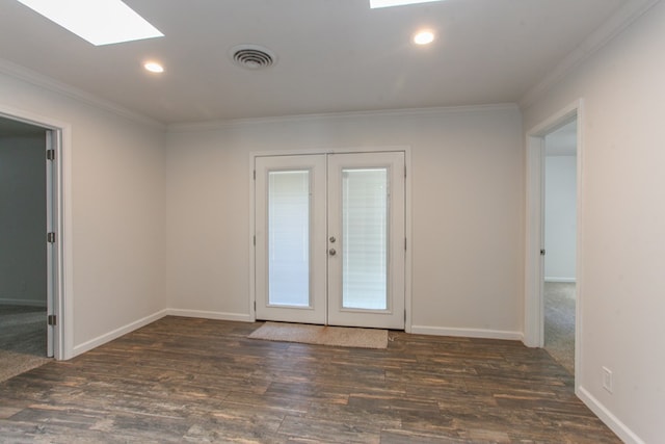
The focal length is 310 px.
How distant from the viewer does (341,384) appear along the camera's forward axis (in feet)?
8.04

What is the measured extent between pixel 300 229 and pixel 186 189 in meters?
1.58

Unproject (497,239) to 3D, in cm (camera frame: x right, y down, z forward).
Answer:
(175, 19, 334)

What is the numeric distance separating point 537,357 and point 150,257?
4296mm

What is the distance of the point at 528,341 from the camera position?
3.11 meters

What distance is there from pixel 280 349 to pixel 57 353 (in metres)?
1.99

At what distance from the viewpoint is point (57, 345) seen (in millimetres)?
2846

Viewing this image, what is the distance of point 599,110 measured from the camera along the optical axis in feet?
6.75

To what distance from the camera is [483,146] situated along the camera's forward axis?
334 centimetres

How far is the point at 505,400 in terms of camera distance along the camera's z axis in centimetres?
221

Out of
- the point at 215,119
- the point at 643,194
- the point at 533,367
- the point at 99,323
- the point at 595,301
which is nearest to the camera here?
the point at 643,194

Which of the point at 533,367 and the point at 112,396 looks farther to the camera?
the point at 533,367

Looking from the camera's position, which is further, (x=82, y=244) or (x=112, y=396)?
(x=82, y=244)

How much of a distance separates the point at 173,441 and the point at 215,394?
0.48m

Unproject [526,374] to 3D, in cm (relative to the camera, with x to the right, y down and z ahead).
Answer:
(158, 125, 256)

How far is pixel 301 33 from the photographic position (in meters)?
2.00

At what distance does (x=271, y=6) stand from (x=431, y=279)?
2.89 m

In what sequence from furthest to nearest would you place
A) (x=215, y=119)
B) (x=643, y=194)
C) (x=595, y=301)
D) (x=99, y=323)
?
1. (x=215, y=119)
2. (x=99, y=323)
3. (x=595, y=301)
4. (x=643, y=194)

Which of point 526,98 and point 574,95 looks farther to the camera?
point 526,98

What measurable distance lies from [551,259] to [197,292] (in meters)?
6.63

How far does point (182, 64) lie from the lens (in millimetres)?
2402

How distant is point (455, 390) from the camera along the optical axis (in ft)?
7.68

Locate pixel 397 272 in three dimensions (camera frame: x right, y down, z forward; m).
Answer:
(0.73, 0.57, 3.52)
